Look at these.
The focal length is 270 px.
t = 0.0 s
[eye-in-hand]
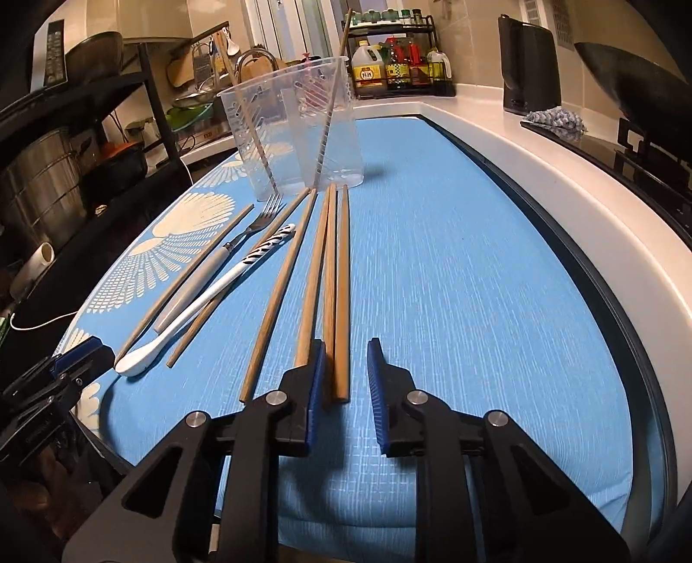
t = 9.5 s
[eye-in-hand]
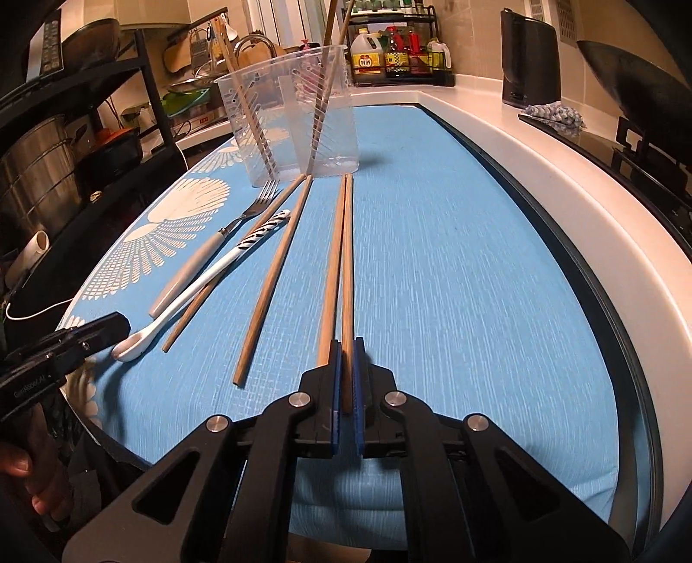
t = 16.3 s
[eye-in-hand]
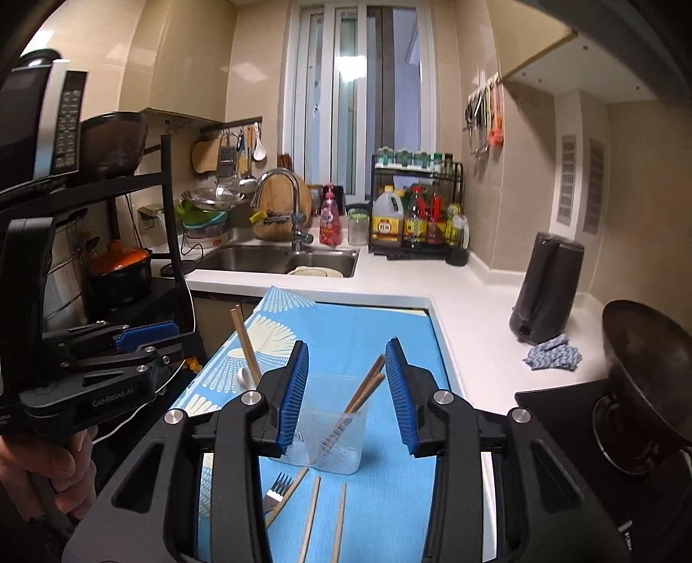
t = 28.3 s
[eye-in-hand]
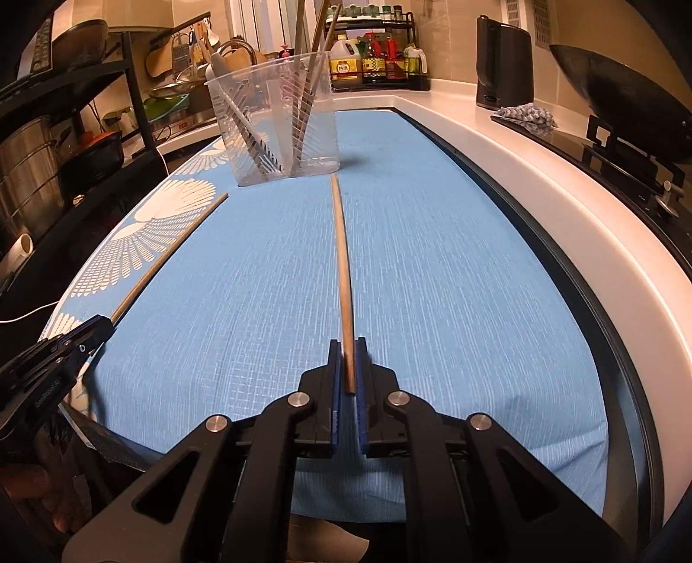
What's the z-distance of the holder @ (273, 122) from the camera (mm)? 265
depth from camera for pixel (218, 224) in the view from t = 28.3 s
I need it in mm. 245
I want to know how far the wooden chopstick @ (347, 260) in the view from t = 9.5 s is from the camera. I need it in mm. 179
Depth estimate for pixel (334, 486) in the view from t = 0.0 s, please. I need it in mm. 85
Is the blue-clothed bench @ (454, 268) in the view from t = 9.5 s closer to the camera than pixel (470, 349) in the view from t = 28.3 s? No.
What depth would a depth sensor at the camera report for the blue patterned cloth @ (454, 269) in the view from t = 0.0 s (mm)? 166
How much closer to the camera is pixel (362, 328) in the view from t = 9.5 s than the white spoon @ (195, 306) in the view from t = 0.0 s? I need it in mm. 29
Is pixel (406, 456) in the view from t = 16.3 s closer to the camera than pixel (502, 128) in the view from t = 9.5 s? No.
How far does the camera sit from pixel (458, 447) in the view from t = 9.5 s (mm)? 62
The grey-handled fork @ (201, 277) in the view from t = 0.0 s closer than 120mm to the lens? No.
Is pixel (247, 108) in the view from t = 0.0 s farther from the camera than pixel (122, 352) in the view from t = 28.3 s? Yes.
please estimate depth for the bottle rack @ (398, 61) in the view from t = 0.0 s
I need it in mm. 790
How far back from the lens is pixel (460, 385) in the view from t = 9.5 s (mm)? 109
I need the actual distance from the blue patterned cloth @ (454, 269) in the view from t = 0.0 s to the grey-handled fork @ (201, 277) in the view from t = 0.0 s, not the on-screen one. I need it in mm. 195
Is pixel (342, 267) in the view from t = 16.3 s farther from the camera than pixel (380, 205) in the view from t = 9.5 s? Yes.
